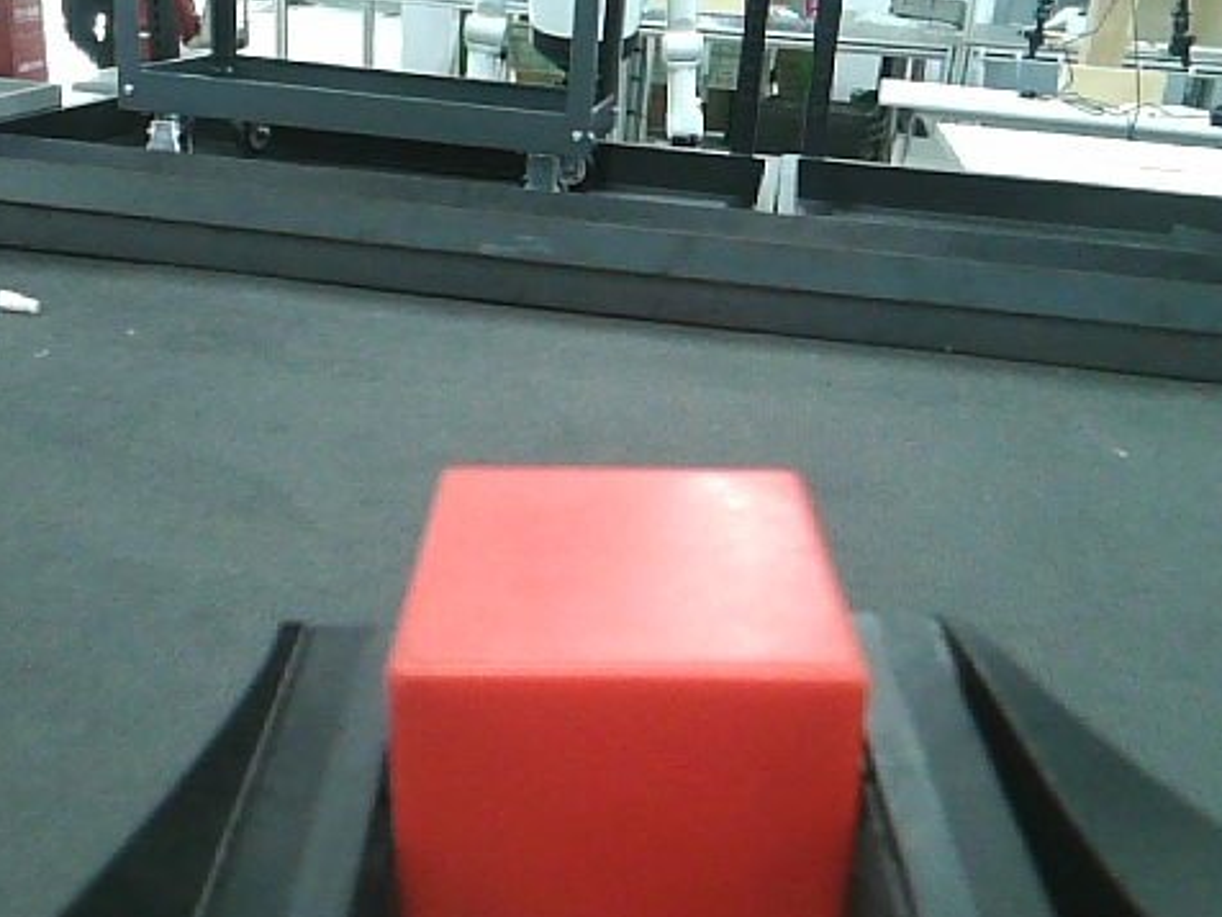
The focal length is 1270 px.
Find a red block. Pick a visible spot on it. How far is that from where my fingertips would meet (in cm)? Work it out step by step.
Where the fingertips would meet: at (606, 673), depth ≈ 12.0 cm
Red block: at (632, 671), depth ≈ 8.6 cm
Ahead = object depth - fingertip depth = 8.6 - 12.0 = -3.4 cm
Right of the fingertips ≈ 0.2 cm
Down from the fingertips ≈ -0.9 cm
Straight-line distance = √(ahead² + right² + down²) = √((-3.4)² + 0.2² + (-0.9)²) = 3.5 cm
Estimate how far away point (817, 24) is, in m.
1.946
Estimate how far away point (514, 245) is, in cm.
102.5
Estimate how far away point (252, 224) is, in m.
1.057
